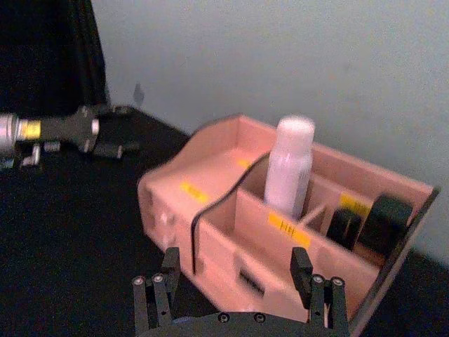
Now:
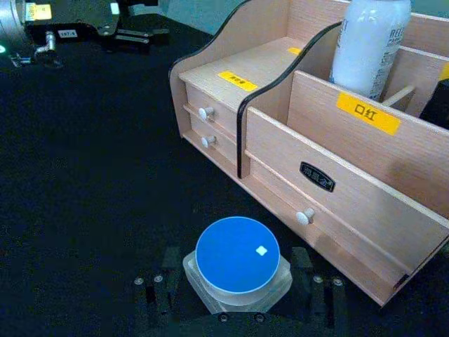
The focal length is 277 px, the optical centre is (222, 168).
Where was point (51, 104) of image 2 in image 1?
[24, 196]
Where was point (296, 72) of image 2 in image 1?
[238, 191]
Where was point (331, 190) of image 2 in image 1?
[263, 293]
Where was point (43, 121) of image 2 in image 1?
[14, 214]
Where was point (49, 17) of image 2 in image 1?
[38, 134]
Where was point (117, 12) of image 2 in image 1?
[97, 130]
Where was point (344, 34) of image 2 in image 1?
[270, 170]
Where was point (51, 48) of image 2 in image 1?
[36, 159]
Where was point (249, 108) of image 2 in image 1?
[201, 220]
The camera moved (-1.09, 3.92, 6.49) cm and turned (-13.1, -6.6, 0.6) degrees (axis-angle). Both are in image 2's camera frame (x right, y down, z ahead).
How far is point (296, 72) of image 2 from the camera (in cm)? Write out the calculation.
Match in image 1: (238, 191)
Lens distortion: small
Corrected for the turn = (238, 191) rotated by (13.1, 6.6, -0.6) degrees = (271, 127)
Shift in y = 127 - 72 = 55 px
Pixels from centre = 127 - 168 = -41 px
Depth = (focal length * move down - pixels from centre * move ahead) / shift = (277 * 3.92 - (-41) * 6.49) / 55 = (1085.84 - (-266.09)) / 55 = 1351.93 / 55 = 24.6 cm
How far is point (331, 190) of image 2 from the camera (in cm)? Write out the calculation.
Match in image 1: (263, 293)
Lens distortion: small
Corrected for the turn = (263, 293) rotated by (13.1, 6.6, -0.6) degrees = (293, 224)
Shift in x = 293 - 331 = -38 px
Pixels from centre = 293 - 222 = 71 px
Depth = (focal length * move right - pixels from centre * move ahead) / shift = (277 * (-1.09) - 71 * 6.49) / (-38) = (-301.93 - 460.79) / (-38) = -762.72 / (-38) = 20.1 cm
